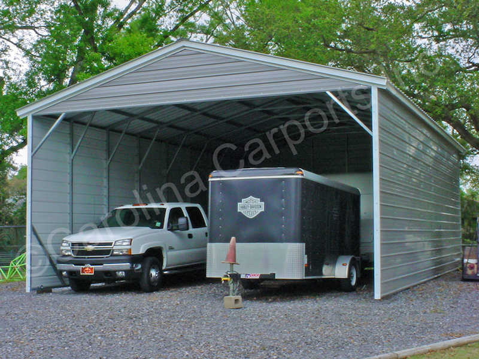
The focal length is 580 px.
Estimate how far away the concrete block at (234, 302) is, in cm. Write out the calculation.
Edge pixels: (223, 302), (242, 302)
Physical size ≈ 32.9 cm
Size in pixels = 242 - 223 = 19 px
Depth = focal length * physical size / size in pixels = 580 * 32.9 / 19 = 1004.3 cm
